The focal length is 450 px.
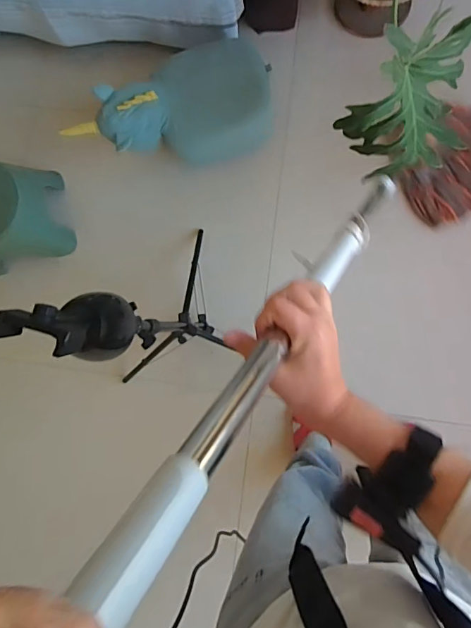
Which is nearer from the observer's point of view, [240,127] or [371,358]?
[240,127]

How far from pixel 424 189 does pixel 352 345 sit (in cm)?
45.8

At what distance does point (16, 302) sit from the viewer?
1332mm

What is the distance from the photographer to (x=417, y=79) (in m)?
0.714

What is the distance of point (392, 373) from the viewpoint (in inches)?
49.32

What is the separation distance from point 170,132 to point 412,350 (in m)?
0.865

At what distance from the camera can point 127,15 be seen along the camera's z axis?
3.596ft

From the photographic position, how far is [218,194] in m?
1.219

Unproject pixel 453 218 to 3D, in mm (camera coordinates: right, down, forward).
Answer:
(578, -257, 1155)

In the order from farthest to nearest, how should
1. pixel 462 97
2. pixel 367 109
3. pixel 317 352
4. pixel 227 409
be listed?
pixel 462 97 > pixel 367 109 > pixel 317 352 > pixel 227 409

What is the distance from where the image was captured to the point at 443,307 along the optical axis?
1.224 m

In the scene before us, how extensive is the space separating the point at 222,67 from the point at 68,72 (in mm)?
685

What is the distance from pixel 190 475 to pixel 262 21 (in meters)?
1.275

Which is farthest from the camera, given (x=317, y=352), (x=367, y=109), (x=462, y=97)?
(x=462, y=97)

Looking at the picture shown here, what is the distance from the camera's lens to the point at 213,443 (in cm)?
28.4

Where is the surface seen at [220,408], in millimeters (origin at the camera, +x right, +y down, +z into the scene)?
(-9, 59, 305)

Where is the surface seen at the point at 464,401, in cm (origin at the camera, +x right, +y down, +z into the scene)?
(61.6, 22.8, 123.1)

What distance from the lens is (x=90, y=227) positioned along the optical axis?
1296 millimetres

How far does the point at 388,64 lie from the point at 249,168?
2.042 feet

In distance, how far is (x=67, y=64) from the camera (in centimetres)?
144.5

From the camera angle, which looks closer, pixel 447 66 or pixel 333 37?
pixel 447 66

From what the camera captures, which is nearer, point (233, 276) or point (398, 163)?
point (398, 163)
